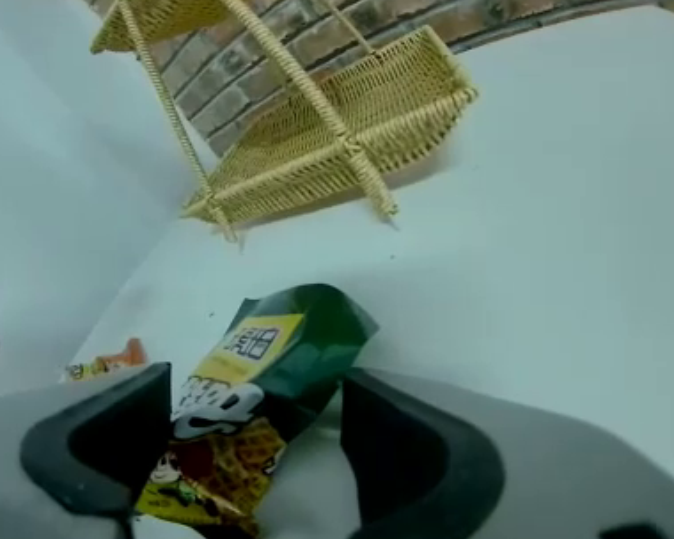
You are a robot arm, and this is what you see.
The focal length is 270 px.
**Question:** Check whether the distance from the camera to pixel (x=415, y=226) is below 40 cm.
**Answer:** yes

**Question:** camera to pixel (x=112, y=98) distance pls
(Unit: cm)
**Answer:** It's 33.1 cm away.

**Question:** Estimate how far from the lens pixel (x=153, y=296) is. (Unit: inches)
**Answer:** Estimated at 10.4 in.

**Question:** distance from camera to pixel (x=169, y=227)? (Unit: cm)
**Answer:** Roughly 41.7 cm.

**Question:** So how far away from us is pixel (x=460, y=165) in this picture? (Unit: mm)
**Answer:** Close to 175 mm.

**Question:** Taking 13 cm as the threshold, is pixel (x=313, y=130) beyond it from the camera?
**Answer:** yes

